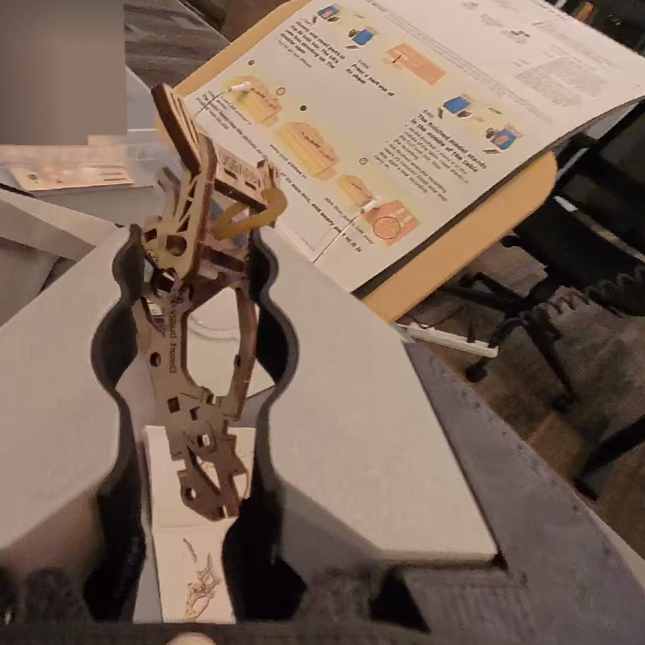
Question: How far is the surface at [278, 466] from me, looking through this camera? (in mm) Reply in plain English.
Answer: The distance between the lens and the surface at [278, 466] is 75 millimeters.

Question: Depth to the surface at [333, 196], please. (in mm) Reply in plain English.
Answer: From where the picture was taken, the surface at [333, 196] is about 503 millimeters away.

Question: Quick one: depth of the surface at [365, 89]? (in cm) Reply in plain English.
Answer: The distance from the camera to the surface at [365, 89] is 53.7 centimeters.

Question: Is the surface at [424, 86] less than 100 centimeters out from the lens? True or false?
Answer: true

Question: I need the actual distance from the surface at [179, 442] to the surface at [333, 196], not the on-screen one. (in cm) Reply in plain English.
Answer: Taking depth into account, the surface at [179, 442] and the surface at [333, 196] are 37.3 centimeters apart.

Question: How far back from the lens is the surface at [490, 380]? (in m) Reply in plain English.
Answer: The camera sees the surface at [490, 380] at a depth of 2.206 meters.

